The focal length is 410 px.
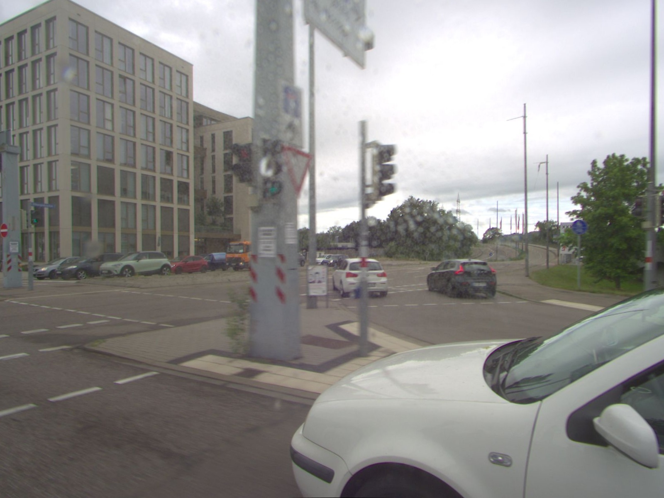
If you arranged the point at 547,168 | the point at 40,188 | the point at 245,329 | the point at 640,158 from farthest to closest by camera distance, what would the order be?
1. the point at 40,188
2. the point at 547,168
3. the point at 640,158
4. the point at 245,329

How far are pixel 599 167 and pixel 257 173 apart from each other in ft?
90.3

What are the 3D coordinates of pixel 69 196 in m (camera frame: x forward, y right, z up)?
(42.39, -26.96, 5.18)

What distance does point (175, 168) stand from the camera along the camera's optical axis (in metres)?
54.3

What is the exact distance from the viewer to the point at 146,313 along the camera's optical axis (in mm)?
10883

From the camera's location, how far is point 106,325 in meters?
9.16

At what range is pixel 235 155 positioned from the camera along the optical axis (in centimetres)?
583

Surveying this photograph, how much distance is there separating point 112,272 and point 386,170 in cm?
2258

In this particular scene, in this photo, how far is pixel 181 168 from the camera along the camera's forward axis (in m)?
55.4

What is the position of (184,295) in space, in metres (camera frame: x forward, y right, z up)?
(15.38, -5.57, -1.68)

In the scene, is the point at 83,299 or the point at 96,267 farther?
the point at 96,267

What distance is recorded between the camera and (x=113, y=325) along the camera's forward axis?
357 inches

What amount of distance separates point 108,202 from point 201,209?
2669cm

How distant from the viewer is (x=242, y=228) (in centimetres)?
6809

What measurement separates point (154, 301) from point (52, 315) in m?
3.42

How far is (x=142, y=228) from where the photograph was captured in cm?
4987

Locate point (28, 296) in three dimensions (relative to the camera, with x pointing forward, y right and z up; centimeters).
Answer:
(1434, -1058, -158)

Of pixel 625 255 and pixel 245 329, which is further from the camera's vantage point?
pixel 625 255

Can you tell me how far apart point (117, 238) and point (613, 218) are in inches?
1863

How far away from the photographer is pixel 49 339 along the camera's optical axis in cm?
767

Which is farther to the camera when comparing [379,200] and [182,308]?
[182,308]

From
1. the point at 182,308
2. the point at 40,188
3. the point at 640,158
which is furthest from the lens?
the point at 40,188

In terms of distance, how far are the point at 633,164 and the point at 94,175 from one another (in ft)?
159
